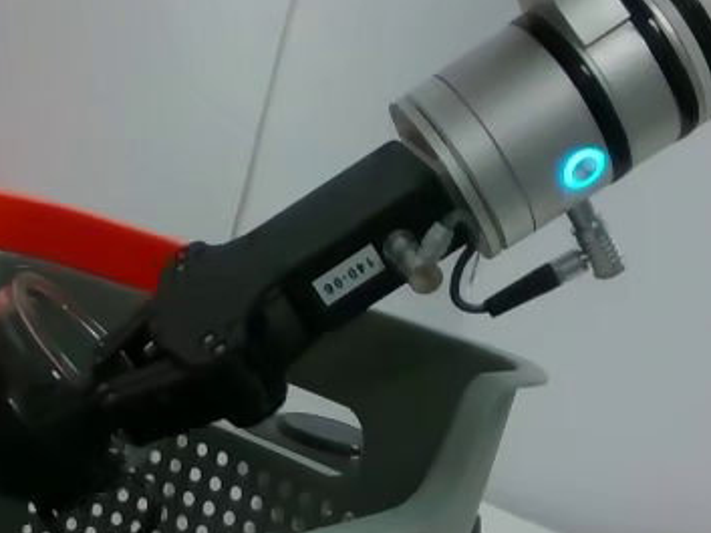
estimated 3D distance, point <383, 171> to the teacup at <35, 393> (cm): 14.6
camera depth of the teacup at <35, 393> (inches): 16.7
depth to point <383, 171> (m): 0.400
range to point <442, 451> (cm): 33.4
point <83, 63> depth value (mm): 548
